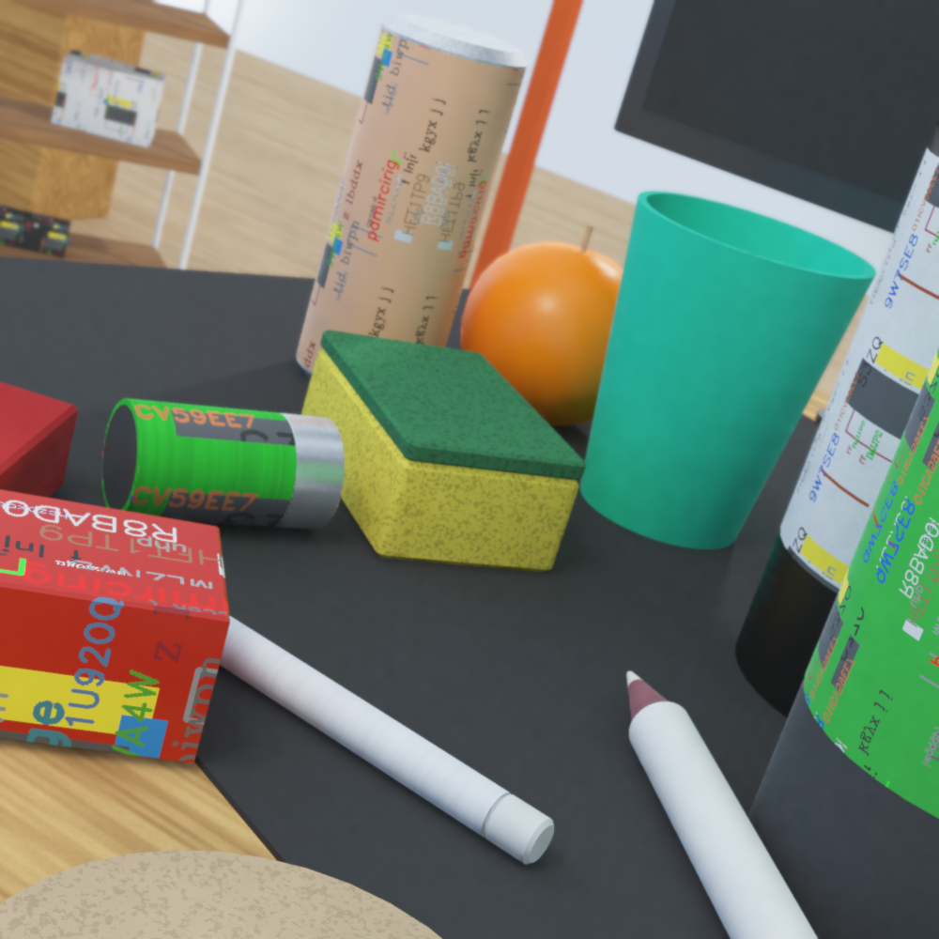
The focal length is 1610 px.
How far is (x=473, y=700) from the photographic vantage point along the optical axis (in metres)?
0.409

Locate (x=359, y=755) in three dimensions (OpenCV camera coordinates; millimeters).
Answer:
(-25, 65, 368)

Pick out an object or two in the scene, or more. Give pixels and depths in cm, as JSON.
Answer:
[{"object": "battery", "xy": [222, 465], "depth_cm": 44.2}, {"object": "can", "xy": [414, 183], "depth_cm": 55.8}]

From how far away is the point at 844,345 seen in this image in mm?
4270

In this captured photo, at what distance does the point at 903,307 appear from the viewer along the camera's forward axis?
16.59 inches

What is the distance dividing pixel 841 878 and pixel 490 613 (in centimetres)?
14.0

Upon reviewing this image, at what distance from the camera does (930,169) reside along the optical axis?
42.1 centimetres

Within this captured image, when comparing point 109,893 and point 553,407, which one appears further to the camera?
point 553,407

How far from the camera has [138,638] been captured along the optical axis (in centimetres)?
33.3

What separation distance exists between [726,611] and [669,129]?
219 mm

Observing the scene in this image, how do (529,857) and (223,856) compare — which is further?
(529,857)

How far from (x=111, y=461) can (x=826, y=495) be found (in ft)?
0.650

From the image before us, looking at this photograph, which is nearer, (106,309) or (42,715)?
(42,715)

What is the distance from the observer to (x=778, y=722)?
44.7 centimetres

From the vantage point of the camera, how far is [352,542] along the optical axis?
477mm

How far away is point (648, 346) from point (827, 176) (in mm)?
133

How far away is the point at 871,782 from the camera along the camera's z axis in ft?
1.130

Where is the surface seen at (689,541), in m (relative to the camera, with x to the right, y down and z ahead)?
(0.075, 0.024, 0.548)
